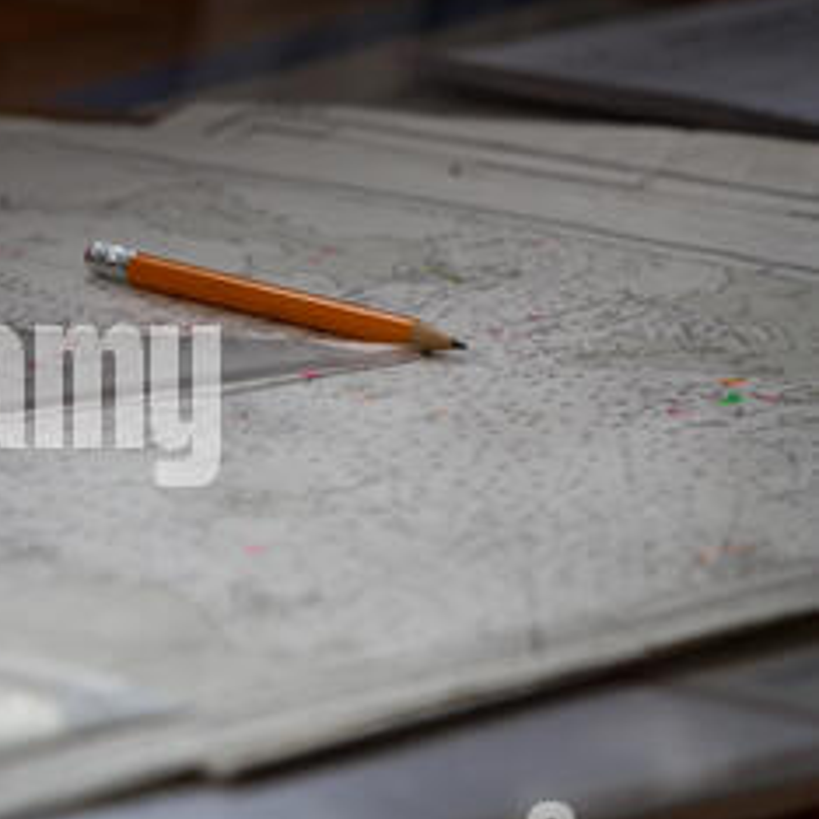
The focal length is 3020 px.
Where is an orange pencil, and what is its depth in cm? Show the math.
Position in the image: (264, 299)
Opposite edges: (89, 257), (463, 348)
Size in pixels = sqrt((463 - 89)^2 + (348 - 257)^2) = 385 px
Actual size ≈ 15.5 cm
Distance = focal length * actual size / size in pixels = 3020 * 15.5 / 385 = 121.6 cm
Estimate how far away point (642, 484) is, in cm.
105.7
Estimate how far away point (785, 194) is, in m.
1.362
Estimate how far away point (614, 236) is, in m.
1.315
